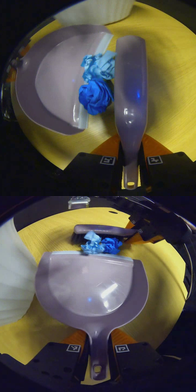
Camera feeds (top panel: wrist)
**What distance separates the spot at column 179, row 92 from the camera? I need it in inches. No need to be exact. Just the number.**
4

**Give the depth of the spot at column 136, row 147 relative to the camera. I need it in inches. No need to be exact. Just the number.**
3

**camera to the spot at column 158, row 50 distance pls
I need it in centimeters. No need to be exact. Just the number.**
10

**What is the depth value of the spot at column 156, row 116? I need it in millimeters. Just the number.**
111

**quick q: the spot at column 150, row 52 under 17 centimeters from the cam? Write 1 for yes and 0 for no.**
1

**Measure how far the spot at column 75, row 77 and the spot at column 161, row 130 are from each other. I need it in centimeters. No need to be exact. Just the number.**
18

